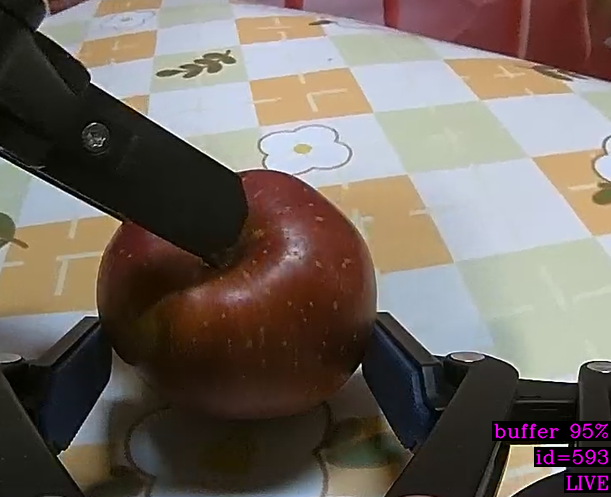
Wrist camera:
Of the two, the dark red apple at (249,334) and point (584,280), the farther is point (584,280).
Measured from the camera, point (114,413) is 170 mm away.
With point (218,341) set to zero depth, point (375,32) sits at 262 mm.
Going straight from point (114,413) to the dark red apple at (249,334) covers 74 mm.
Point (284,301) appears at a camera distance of 120 mm.
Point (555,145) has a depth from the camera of 258 mm.
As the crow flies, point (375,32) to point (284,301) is 302 mm.
